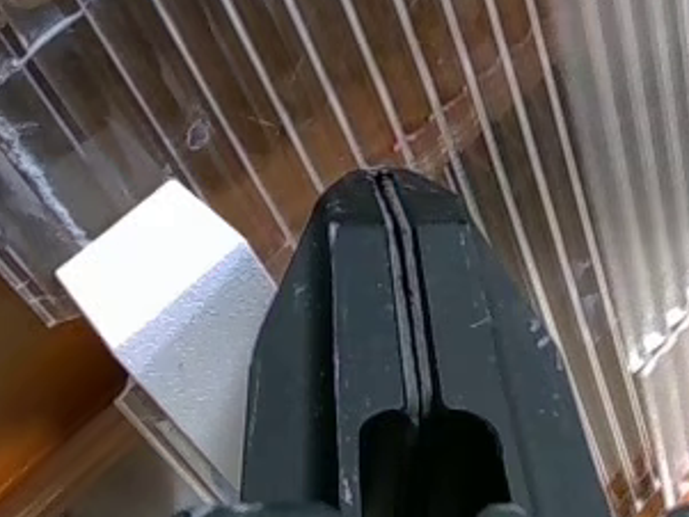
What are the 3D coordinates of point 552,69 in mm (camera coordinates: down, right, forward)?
(-33, 36, 154)

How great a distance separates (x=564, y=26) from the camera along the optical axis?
151mm

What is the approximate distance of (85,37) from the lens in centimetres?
10.9

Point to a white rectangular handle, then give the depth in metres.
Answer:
(161,289), 0.101 metres

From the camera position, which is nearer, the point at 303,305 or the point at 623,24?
the point at 303,305

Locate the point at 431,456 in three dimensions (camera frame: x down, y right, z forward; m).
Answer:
(0.015, 0.007, 0.072)

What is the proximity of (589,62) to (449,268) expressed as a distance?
0.093 meters

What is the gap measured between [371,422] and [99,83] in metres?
0.061

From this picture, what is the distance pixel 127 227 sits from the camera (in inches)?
4.19

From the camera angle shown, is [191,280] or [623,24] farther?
[623,24]

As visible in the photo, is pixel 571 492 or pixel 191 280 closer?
pixel 571 492

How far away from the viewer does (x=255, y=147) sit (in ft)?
0.434

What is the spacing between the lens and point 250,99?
128mm

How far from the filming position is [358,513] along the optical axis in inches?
2.76

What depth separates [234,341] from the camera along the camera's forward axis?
100 mm

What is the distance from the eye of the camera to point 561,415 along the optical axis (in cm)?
7.3

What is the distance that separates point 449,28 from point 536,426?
0.088 m
